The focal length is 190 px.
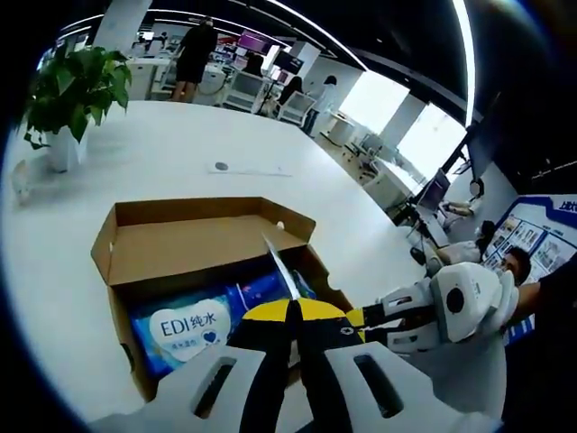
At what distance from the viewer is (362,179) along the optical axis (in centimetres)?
371.5

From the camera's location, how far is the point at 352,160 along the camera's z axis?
4.463 meters

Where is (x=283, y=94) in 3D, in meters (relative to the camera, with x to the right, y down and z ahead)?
(-0.190, -2.011, 2.719)

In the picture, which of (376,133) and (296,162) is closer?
(296,162)

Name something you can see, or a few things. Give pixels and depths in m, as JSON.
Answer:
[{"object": "blue wipes pack", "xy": [184, 327], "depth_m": 0.176}, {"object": "white table", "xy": [162, 153], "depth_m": 0.415}]

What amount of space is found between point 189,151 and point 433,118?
5.368 m

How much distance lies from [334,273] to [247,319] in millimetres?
367

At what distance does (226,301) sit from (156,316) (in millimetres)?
101

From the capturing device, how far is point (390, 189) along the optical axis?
2547mm

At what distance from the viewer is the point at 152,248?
0.200 metres

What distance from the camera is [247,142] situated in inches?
26.86

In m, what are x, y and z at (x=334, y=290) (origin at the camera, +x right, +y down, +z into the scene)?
(0.061, 0.113, 0.270)

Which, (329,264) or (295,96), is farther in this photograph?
(295,96)

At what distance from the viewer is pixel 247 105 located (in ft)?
7.566

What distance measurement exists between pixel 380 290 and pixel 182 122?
87.6 cm

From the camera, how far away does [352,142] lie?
4.671 meters

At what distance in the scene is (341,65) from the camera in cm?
481.8

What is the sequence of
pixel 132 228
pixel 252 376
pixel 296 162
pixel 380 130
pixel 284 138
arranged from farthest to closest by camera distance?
1. pixel 380 130
2. pixel 284 138
3. pixel 296 162
4. pixel 132 228
5. pixel 252 376
